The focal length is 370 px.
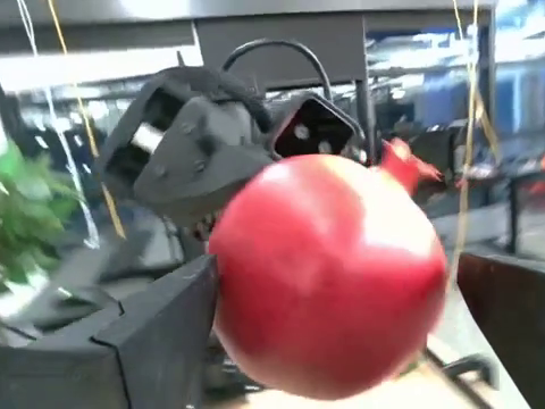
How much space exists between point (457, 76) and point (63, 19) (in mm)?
3723

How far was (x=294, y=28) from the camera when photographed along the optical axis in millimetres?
3362

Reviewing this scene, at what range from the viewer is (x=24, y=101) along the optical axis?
322.7 cm

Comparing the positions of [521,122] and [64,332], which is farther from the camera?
[521,122]

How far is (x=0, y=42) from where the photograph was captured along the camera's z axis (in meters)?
3.101

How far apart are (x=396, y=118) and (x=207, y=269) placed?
4017 millimetres

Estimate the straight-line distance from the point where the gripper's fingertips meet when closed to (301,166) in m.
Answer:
0.033

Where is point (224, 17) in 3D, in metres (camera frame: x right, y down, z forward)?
(-0.417, -1.647, 3.262)

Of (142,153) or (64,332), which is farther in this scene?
(142,153)

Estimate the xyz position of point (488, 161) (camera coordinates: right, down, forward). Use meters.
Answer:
(1.760, -0.347, 2.811)

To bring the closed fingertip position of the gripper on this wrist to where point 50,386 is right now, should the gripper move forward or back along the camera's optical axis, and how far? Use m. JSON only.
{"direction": "back", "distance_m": 0.061}

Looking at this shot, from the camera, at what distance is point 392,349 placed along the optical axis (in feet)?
0.317

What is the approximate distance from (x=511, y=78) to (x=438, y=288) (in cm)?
472.7

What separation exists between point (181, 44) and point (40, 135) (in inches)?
56.26

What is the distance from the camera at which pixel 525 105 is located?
386.6cm

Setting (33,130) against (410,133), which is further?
(33,130)

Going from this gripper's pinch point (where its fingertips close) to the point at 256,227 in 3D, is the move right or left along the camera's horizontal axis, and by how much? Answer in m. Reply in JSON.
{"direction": "left", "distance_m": 0.025}

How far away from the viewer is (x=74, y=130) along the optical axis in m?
3.316

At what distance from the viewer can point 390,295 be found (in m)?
0.093

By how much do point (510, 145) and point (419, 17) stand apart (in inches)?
70.24

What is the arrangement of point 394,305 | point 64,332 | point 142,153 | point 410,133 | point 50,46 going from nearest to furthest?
1. point 64,332
2. point 394,305
3. point 142,153
4. point 410,133
5. point 50,46

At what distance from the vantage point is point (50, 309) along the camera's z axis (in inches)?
36.85

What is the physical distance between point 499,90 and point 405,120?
1.137 m

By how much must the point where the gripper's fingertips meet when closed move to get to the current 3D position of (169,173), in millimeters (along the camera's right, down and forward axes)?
(-76, -35, 95)

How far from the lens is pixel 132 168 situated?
0.745 feet

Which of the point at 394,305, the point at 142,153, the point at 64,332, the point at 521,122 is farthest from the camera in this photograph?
the point at 521,122

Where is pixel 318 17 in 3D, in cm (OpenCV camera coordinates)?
(43.3, -174.1, 336.8)
